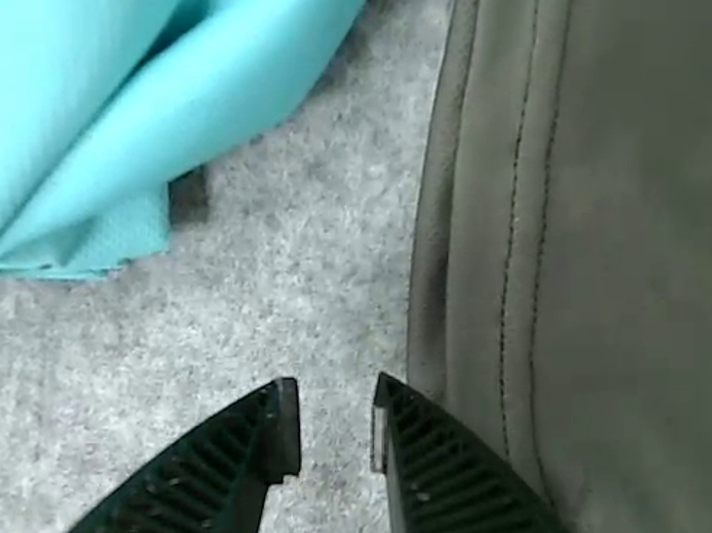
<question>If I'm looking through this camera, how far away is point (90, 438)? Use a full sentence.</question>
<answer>From the viewpoint of this photo, point (90, 438) is 15.0 cm away.</answer>
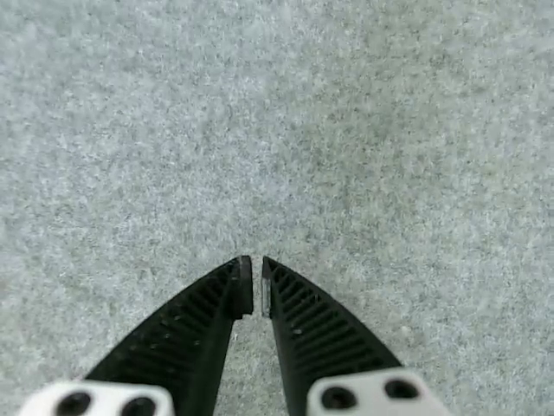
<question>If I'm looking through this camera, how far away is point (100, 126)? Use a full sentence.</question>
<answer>From the viewpoint of this photo, point (100, 126) is 21.0 cm away.</answer>
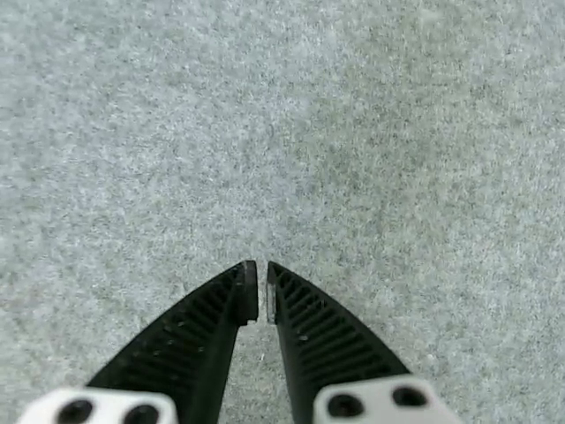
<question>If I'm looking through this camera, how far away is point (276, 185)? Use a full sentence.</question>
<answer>From the viewpoint of this photo, point (276, 185) is 22.9 cm away.</answer>
